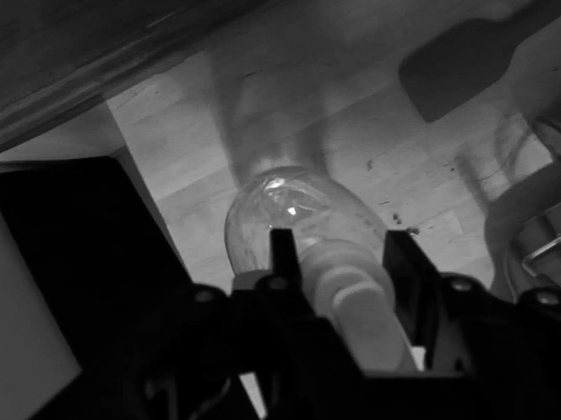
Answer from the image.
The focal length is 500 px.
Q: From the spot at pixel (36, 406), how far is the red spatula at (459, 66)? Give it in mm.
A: Roughly 727 millimetres.
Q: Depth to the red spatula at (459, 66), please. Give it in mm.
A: Roughly 411 millimetres.
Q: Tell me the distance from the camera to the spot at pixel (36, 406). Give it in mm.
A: Roughly 726 millimetres.
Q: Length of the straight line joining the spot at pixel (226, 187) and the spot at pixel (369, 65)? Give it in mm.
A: Roughly 158 millimetres.
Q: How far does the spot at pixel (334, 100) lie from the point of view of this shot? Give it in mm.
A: Roughly 423 millimetres.
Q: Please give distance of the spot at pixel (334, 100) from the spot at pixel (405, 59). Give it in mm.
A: Roughly 65 millimetres.
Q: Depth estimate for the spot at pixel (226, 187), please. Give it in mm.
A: Roughly 432 millimetres.
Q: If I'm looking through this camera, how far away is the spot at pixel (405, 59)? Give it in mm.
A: Roughly 417 millimetres.
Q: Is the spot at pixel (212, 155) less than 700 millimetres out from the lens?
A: Yes.
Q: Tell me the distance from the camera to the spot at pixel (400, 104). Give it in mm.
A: Roughly 421 millimetres.
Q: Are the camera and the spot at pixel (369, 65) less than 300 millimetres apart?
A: No.
